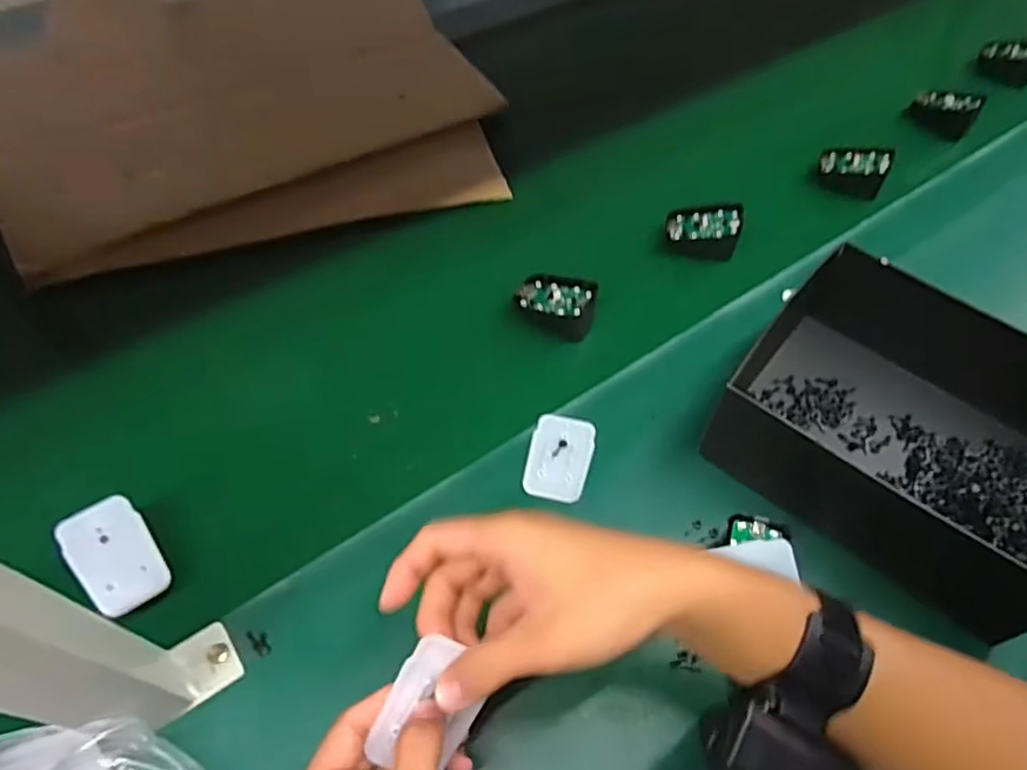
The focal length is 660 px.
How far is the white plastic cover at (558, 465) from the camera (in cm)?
48.3
